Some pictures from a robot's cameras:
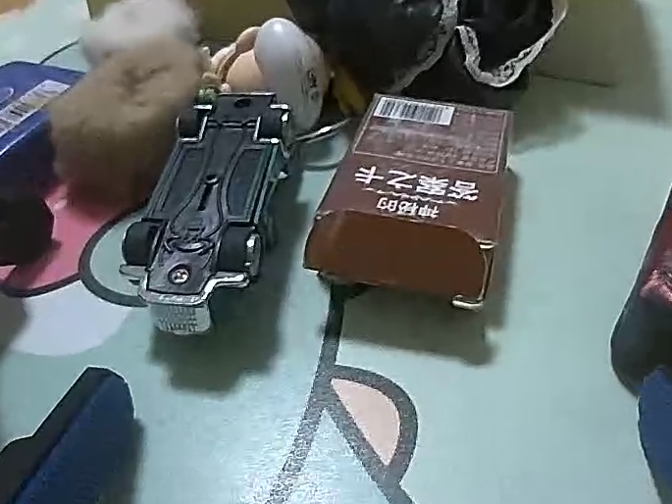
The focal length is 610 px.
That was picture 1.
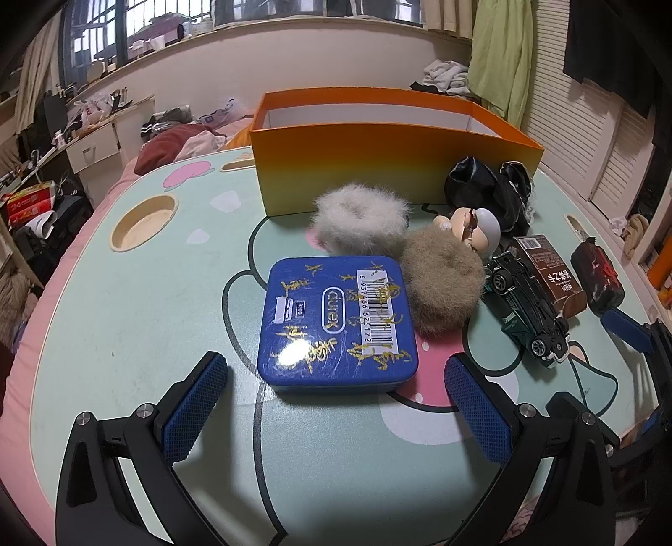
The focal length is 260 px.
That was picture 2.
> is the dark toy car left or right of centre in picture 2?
right
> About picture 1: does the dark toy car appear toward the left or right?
left
